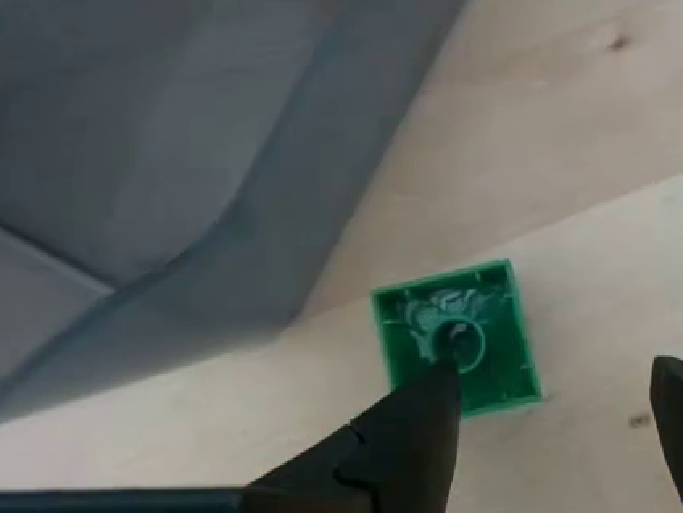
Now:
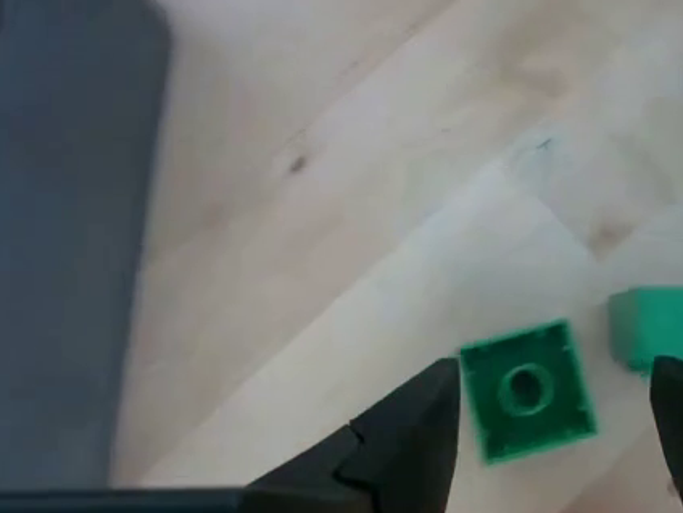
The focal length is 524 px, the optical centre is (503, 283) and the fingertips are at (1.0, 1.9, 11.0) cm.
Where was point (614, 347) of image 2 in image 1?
out of view
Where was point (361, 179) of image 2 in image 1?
[682, 84]
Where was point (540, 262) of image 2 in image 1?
out of view
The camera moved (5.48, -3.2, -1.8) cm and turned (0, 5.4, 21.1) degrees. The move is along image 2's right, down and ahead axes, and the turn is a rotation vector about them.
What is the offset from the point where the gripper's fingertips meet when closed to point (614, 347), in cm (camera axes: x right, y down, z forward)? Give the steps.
In image 1: out of view, so can't triangulate
Depth by eye ≈ 14.8 cm
Right of the camera = (x − centre x) × depth ÷ focal length = (614 − 503) × 14.8 ÷ 524 = 3.1 cm
Down from the camera = (y − centre y) × depth ÷ focal length = (347 − 283) × 14.8 ÷ 524 = 1.8 cm
Offset = (right, down, depth) − fingertips = (3.1, 1.8, 14.8) − (1.0, 1.9, 11.0) = (2.1, -0.1, 3.8) cm
Between the fingers? no
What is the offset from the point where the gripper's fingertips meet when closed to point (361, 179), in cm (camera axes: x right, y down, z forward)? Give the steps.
In image 1: (682, 84)
Lens distortion: small
With the camera's turn undone = (682, 84) rotated by (0, -5.4, -21.1) degrees = (549, 47)
Shift in x = 549 − 361 = 188 px
Pixels from centre = 549 − 503 = 46 px
Depth = (focal length × move right − pixels from centre × move ahead) ÷ shift = (524 × 5.48 − 46 × (-1.8)) ÷ 188 = (2871.52 − (-82.8)) ÷ 188 = 2954.32 ÷ 188 = 15.7 cm
Right of the camera = (x − centre x) × depth ÷ focal length = (361 − 503) × 15.7 ÷ 524 = -4.3 cm
Down from the camera = (y − centre y) × depth ÷ focal length = (179 − 283) × 15.7 ÷ 524 = -3.1 cm
Offset = (right, down, depth) − fingertips = (-4.3, -3.1, 15.7) − (1.0, 1.9, 11.0) = (-5.3, -5.0, 4.7) cm
Between the fingers? no
